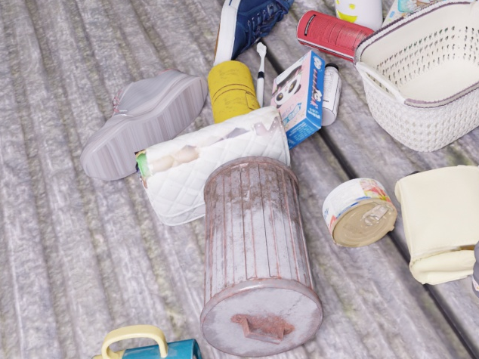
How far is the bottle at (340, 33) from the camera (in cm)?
114.5
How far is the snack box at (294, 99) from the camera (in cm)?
103.2
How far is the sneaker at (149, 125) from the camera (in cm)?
103.1
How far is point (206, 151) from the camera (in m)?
0.87
